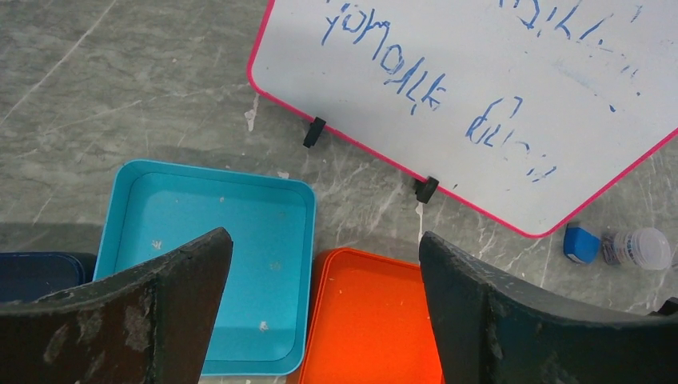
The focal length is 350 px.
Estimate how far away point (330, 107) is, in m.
0.382
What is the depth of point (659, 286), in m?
0.546
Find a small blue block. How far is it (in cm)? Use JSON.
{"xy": [582, 239], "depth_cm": 48.9}
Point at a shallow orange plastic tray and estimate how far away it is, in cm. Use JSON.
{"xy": [370, 346], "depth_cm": 39.2}
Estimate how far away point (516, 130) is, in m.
0.366
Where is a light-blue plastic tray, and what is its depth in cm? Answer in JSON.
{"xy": [175, 200], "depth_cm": 36.0}
